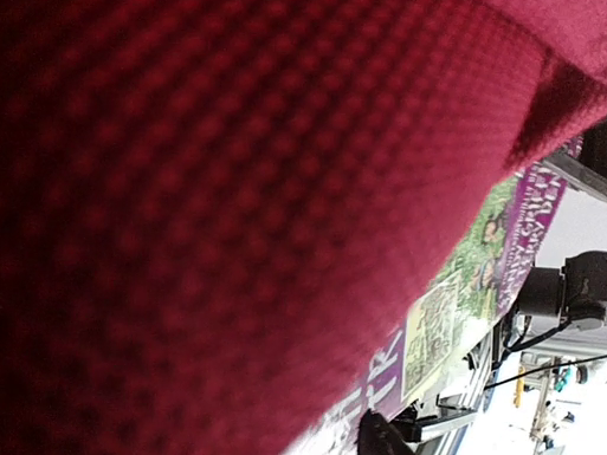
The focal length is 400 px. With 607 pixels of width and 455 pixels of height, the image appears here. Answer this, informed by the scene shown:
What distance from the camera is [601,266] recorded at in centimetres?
38.7

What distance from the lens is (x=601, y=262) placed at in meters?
0.389

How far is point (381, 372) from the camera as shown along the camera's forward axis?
0.117 metres

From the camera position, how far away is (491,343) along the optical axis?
1.341 feet

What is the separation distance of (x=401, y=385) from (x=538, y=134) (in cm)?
9.2

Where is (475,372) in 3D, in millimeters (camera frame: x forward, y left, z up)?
(342, -164, -137)

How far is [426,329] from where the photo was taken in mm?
129

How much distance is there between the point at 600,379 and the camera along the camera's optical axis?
1566 mm

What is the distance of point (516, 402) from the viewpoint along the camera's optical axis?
0.806 meters

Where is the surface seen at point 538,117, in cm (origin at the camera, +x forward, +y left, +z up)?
(8.3, -5.7, 2.6)

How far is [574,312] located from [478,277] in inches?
13.18

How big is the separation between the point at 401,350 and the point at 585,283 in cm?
39.8

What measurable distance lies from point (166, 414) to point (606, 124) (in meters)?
0.244

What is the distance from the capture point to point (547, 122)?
83 millimetres

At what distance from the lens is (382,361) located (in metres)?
0.115

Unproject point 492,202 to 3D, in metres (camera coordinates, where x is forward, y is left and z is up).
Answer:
(0.149, -0.076, 0.010)

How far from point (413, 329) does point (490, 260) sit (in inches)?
2.63
